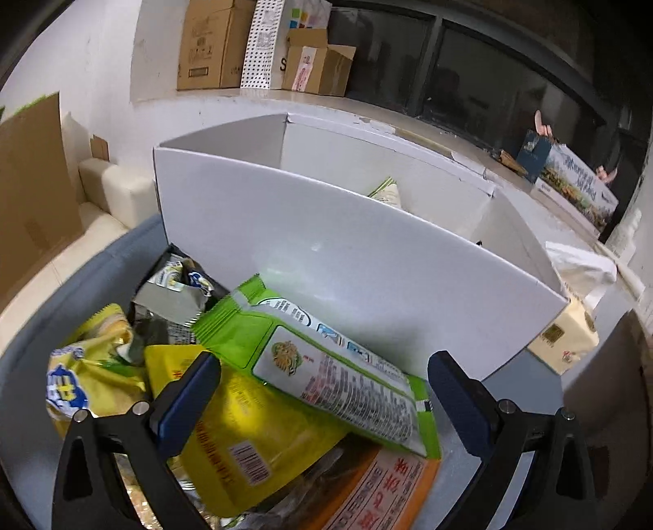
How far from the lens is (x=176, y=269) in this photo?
0.147 metres

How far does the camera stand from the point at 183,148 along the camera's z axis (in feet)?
0.505

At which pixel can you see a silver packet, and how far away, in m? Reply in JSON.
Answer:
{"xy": [176, 285], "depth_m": 0.132}

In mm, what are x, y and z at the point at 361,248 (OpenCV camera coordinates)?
(20, -17, 125)

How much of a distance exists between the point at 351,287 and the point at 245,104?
0.414 m

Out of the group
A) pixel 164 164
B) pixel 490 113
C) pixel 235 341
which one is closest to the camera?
pixel 235 341

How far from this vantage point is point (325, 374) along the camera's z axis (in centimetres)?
11.9

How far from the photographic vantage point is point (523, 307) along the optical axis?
0.108m

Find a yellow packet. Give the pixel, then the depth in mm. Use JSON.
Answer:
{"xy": [253, 440], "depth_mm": 95}

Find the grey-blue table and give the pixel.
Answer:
(458, 488)

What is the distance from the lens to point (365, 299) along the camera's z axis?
0.482ft

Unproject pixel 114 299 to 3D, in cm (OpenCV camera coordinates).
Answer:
(-18.9, 1.6, 17.1)

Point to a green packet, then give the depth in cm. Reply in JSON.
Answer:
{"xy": [327, 367], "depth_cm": 12.2}

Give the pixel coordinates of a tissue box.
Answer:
(567,338)

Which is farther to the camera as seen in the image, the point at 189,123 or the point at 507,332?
the point at 189,123

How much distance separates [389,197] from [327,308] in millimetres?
170

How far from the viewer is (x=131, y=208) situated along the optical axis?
0.562 metres

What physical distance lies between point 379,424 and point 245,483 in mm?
74

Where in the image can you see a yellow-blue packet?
[82,375]

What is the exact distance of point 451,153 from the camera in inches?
11.10

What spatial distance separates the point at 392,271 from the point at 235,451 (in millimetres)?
117

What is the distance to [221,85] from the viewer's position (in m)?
0.517

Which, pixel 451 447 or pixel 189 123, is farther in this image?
pixel 189 123
